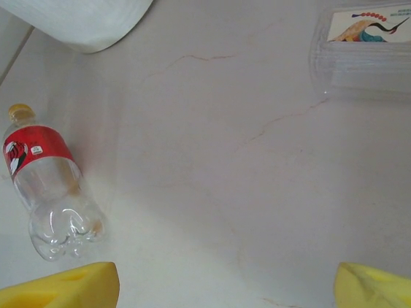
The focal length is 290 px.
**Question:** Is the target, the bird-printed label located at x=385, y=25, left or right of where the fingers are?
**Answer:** right

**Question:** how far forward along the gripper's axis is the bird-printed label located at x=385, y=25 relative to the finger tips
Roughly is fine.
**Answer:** 15 centimetres

